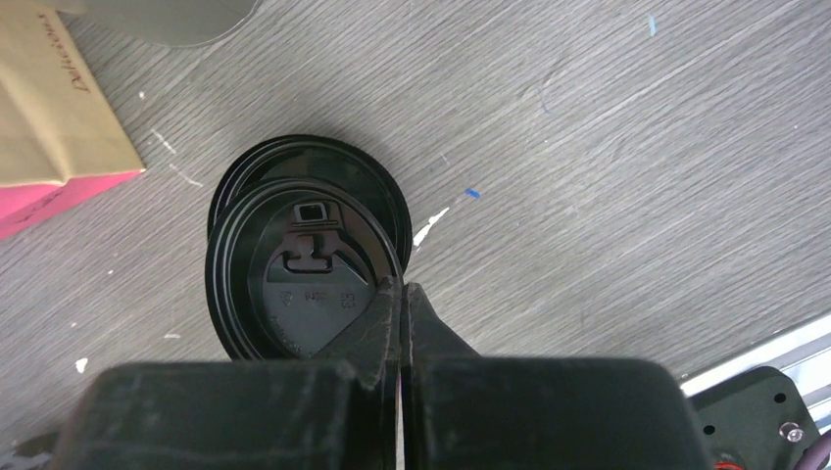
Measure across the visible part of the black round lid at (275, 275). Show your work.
Physical size ~ 7.7 cm
Edges: (216, 329), (357, 202)
Size in the image = sqrt((357 - 216)**2 + (329 - 202)**2) = 190 px
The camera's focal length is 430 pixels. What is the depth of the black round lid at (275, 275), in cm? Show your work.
Depth = focal length * physical size / size in the image = 430 * 7.7 / 190 = 17.4 cm
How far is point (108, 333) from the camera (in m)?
0.25
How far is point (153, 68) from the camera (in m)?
0.21
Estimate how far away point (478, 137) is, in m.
0.21
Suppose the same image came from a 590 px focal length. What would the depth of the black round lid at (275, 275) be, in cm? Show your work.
Depth = focal length * physical size / size in the image = 590 * 7.7 / 190 = 23.9 cm
